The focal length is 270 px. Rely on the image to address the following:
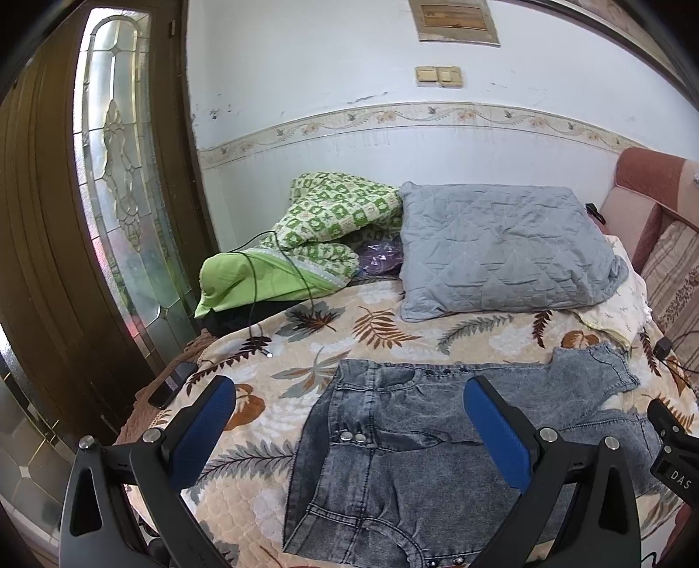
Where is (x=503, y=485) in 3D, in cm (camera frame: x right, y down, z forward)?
(19.6, 23.4, 23.5)

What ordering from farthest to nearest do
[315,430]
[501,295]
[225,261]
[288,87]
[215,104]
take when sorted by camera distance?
1. [215,104]
2. [288,87]
3. [225,261]
4. [501,295]
5. [315,430]

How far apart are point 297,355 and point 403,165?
2.537 ft

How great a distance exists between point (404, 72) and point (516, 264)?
0.797 metres

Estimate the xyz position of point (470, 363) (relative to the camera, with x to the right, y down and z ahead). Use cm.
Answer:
(23.6, 12.2, 46.9)

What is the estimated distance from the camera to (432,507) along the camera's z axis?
22.6 cm

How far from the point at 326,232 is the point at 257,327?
0.304m

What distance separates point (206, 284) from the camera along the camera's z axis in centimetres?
61.4

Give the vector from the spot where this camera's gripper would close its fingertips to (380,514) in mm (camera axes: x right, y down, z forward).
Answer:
(37, 202, 95)

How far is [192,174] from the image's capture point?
93.1cm

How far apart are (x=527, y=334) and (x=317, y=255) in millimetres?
557

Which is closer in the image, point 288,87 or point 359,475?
point 359,475

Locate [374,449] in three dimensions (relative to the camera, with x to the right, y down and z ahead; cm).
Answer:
(3.3, 18.3, 29.3)

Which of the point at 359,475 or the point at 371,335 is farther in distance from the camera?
the point at 371,335

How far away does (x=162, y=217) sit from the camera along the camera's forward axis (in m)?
0.821

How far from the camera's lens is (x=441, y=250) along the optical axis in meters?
0.616

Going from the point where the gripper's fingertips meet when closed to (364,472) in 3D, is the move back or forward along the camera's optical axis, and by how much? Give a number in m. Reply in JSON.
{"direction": "forward", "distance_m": 0.137}

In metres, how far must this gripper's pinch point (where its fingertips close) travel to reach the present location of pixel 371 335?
0.456

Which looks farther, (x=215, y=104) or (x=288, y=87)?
(x=215, y=104)

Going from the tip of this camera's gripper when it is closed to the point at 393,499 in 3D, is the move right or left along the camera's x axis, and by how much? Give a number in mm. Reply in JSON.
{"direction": "right", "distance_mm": 51}

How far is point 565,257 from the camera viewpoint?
49.2 centimetres

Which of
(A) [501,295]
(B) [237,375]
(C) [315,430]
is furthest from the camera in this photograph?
(A) [501,295]

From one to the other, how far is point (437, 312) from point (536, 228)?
0.355 m

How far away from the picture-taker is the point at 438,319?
0.608 m

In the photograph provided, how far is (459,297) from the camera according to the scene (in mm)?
583

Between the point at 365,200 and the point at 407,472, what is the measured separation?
2.188 ft

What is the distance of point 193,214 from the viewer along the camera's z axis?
984 millimetres
